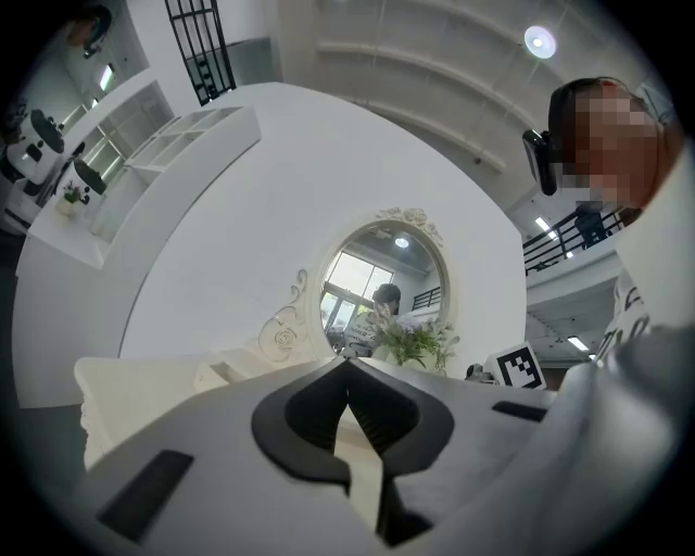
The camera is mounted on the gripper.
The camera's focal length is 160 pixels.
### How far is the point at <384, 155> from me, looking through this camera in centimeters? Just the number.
83.1

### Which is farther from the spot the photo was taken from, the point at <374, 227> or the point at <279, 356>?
point at <374, 227>

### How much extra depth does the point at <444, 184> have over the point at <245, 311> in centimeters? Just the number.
29.7

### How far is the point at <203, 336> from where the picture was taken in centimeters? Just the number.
46.6

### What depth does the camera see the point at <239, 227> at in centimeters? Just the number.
60.7

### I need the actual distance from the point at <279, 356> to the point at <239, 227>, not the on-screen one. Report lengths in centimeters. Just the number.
54.2

